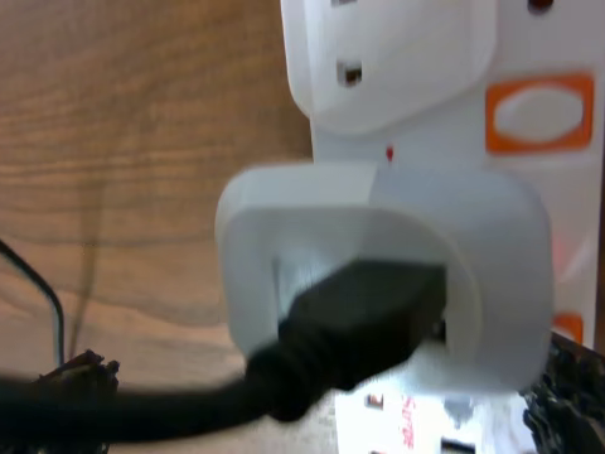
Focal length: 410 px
1. How far back from the lens is the spot at (198, 203), in cm?
about 16.2 centimetres
2. What distance is the spot at (599, 267) from the camera at, in cm?
about 10.9 centimetres
3. Find the depth of the spot at (114, 187). Report lengths in cm.
about 18.0 centimetres
4. Where along the depth axis is the spot at (199, 184), counting from the camera, in cm?
about 16.0 centimetres
